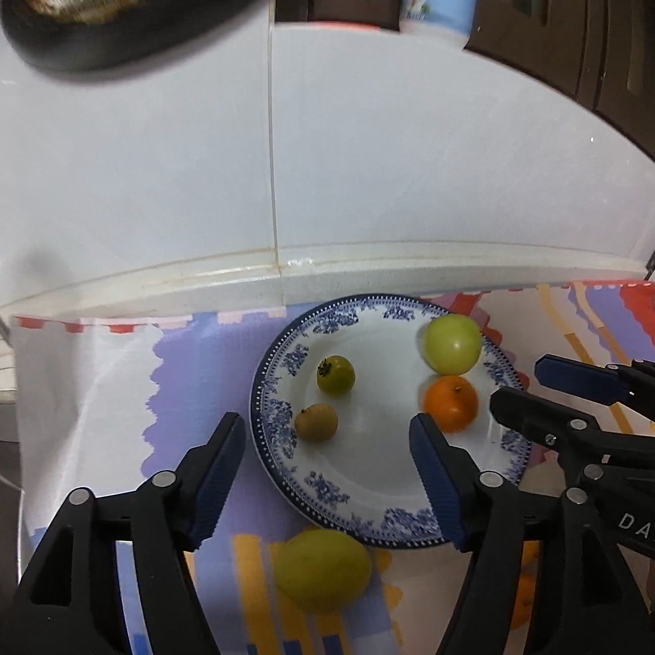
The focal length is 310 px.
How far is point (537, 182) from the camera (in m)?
0.238
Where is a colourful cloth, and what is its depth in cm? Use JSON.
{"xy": [209, 356], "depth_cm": 25.0}
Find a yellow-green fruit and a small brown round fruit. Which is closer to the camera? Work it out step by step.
Yellow-green fruit: at (320, 568), depth: about 11.8 cm
Small brown round fruit: at (318, 423), depth: about 19.7 cm
Depths: 11.8 < 19.7
Closer: yellow-green fruit
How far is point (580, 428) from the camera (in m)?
0.084
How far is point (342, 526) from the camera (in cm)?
15.9
